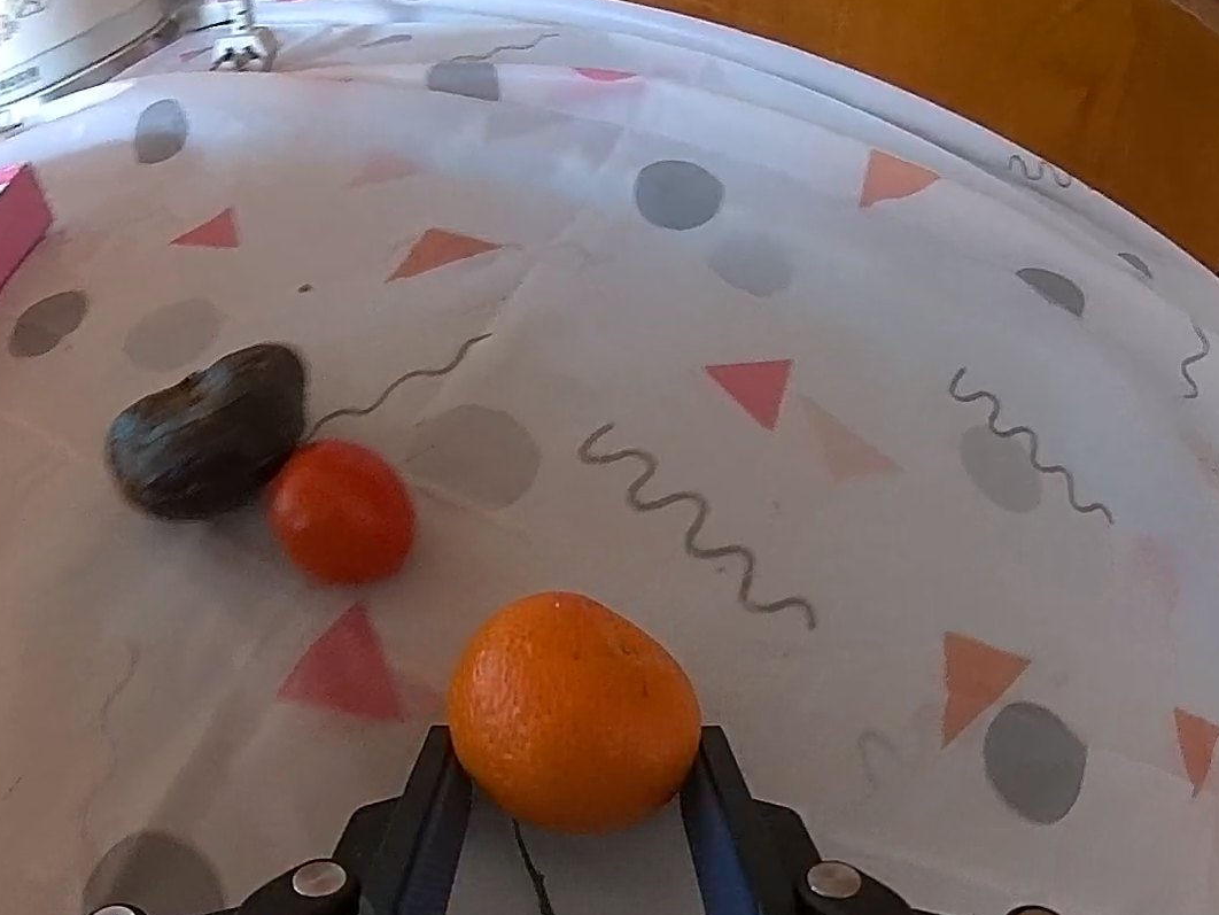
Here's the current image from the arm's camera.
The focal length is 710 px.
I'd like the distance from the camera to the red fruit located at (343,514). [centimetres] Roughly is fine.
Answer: That's 13 centimetres.
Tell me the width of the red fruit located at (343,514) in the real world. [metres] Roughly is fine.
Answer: I'd put it at 0.03 metres.
